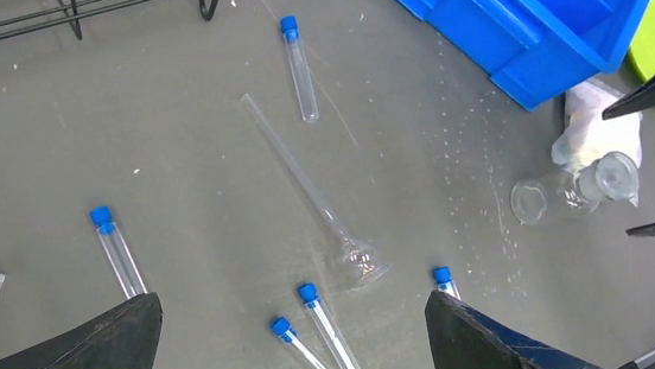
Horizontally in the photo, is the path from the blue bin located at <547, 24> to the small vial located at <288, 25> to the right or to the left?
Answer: left
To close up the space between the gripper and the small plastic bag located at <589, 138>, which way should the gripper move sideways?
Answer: right
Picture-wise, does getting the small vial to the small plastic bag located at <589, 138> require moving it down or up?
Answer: down
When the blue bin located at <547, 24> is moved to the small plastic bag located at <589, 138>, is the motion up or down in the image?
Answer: down
